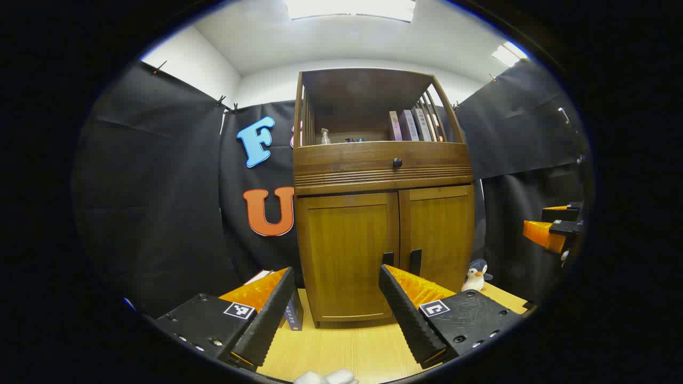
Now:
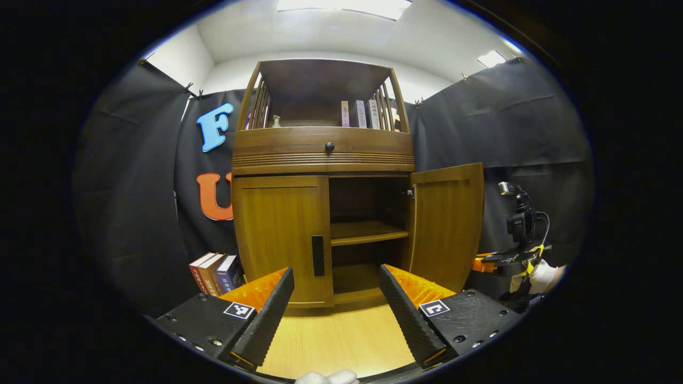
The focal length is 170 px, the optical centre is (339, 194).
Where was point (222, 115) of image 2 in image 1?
[263, 129]
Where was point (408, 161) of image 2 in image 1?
[467, 173]
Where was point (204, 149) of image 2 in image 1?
[248, 165]
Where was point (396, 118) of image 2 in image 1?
[437, 125]
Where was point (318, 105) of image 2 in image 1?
[364, 116]
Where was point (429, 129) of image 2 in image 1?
[469, 134]
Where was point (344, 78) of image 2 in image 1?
[388, 87]
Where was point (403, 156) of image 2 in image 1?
[462, 167]
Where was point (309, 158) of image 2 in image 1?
[376, 175]
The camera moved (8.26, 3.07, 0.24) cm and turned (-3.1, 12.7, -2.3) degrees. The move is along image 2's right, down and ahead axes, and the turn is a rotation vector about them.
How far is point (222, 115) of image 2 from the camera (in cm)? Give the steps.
Match in image 1: (263, 129)
Lens distortion: too large to triangulate
Depth by eye ~ 74.8 cm
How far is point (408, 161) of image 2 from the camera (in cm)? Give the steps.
Match in image 1: (467, 173)
Lens distortion: too large to triangulate
Depth by eye ~ 48.2 cm
